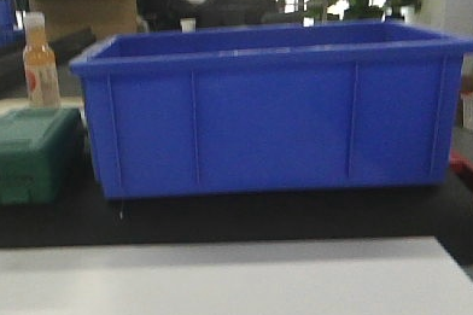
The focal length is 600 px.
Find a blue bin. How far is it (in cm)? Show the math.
Pixel: (273, 105)
Endpoints: (87, 117), (457, 100)
Size in pixels = √((457 − 87)² + (117 − 100)²) = 370 px
Real size ≈ 44.3 cm
Distance = focal length × real size / size in pixels = 600 × 44.3 / 370 = 71.8 cm
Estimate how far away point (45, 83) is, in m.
1.20
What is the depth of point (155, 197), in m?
0.78
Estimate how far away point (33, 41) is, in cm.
118.4
